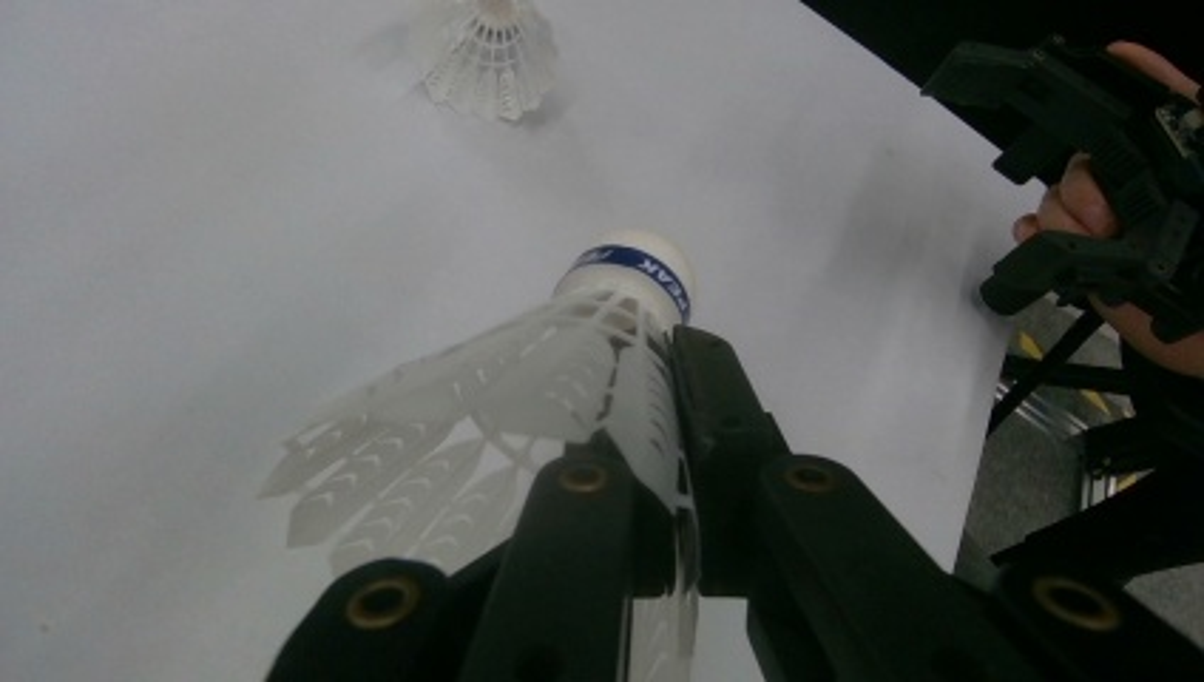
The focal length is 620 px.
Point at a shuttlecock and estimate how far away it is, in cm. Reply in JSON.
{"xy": [489, 49], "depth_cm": 30.1}
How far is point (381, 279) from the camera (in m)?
0.23
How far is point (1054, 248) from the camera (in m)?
0.20
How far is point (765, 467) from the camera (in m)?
0.07
